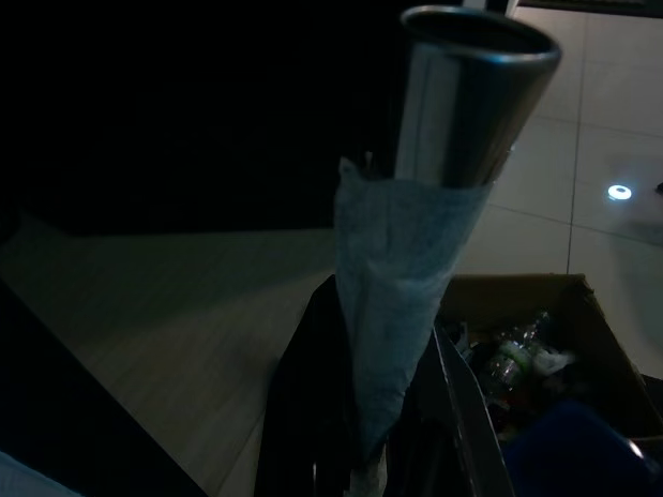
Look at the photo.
Operator: depth of the spot at pixel (255, 401) relative to the spot at pixel (385, 383), how much more
A. 19.1 in
B. 29.9 in
Robot: B.
Operator: depth of the spot at pixel (568, 250) relative to the spot at pixel (570, 390), how much more
A. 6.3 in
B. 13.1 in
Robot: B.
Operator: depth of the spot at pixel (256, 316) relative to the spot at pixel (555, 65), how much more
A. 53.3 in
B. 34.3 in
C. 128.7 in
D. 82.9 in
Robot: B.
